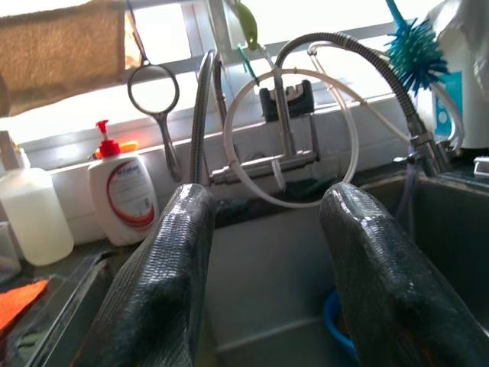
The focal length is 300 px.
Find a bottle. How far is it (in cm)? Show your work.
Location: (123, 194)
Endpoints: (90, 188), (148, 175)
Apparent size = sqrt((148 - 90)^2 + (188 - 175)^2) = 59 px
Actual size ≈ 8.6 cm
Distance from the camera = focal length * actual size / apparent size = 300 * 8.6 / 59 = 43.7 cm
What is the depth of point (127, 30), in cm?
48.5
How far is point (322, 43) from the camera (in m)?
0.438
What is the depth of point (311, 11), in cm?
60.5
